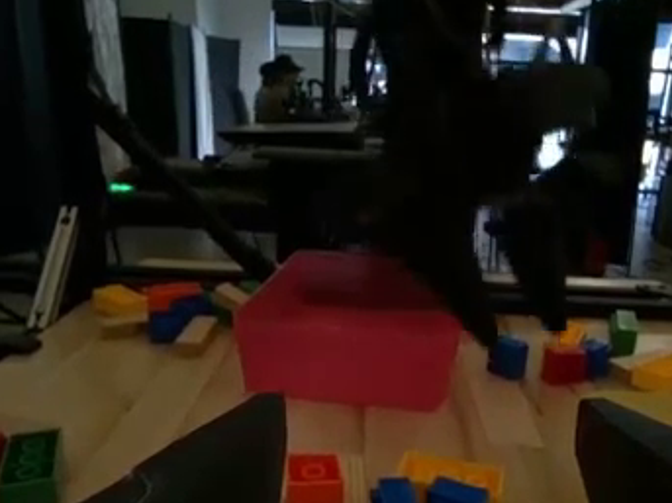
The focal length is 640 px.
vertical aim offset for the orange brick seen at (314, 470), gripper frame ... down 6.3 inches
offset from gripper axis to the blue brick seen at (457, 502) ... right 1.2 inches, down 6.5 inches
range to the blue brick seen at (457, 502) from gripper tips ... 10.2 inches
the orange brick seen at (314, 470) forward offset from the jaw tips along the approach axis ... 8.5 inches
